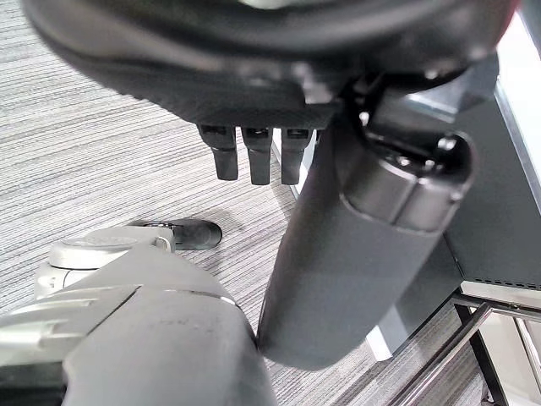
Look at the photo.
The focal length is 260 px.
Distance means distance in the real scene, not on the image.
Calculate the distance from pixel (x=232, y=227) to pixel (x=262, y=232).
approximately 7 centimetres
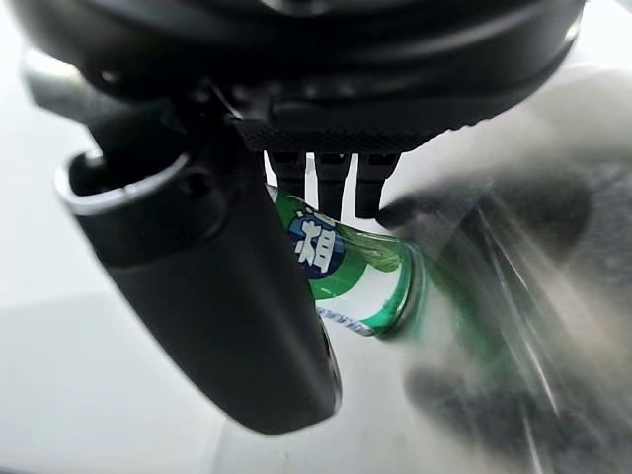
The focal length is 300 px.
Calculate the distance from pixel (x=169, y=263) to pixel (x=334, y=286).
approximately 8 centimetres
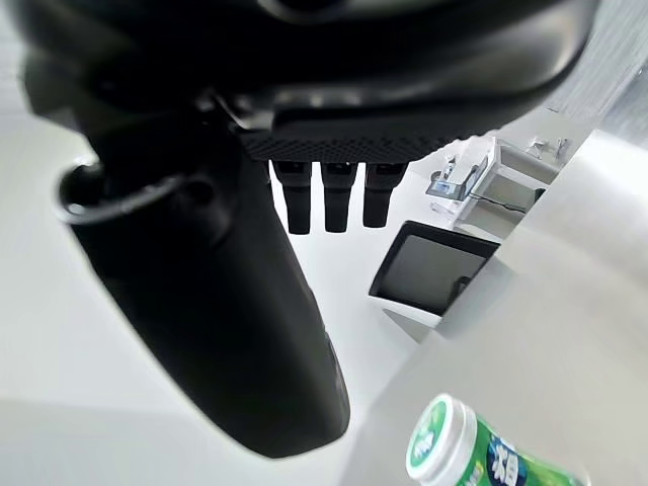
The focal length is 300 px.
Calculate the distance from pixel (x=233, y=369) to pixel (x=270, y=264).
approximately 3 centimetres
